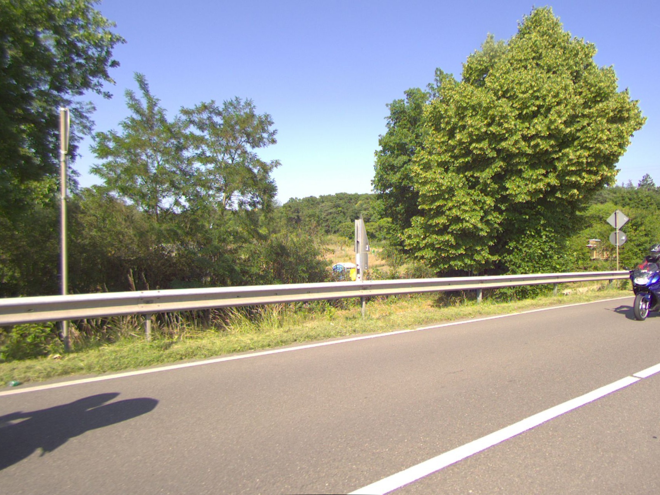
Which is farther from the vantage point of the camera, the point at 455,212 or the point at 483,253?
the point at 483,253

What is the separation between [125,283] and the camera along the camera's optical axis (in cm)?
296

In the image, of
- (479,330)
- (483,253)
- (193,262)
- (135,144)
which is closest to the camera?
(479,330)

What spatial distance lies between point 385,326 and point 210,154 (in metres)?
11.6

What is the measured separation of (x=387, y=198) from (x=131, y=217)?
14.4 m

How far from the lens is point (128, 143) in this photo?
1399 centimetres

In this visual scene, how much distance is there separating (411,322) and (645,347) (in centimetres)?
374

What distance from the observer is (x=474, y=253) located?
51.1 ft

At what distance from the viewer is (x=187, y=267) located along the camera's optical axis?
16.7 metres

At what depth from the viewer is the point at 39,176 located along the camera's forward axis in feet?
28.0

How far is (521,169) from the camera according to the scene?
14656mm

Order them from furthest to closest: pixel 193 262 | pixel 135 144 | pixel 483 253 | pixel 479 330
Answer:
pixel 193 262
pixel 483 253
pixel 135 144
pixel 479 330

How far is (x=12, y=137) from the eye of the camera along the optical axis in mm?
7507

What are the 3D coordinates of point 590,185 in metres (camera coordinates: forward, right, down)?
(15.54, 10.02, -2.30)

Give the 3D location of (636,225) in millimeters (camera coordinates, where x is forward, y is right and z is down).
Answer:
(35904, 27242, -1933)

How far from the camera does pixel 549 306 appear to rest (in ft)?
33.9

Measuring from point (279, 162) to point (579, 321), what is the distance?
34.4 ft

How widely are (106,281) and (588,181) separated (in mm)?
17284

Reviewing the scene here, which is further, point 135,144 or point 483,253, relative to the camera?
point 483,253

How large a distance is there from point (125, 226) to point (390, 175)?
515 inches

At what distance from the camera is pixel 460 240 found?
15559 mm

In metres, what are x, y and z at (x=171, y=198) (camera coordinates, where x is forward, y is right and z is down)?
(15.33, -5.95, -1.78)

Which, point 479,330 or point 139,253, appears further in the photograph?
point 139,253
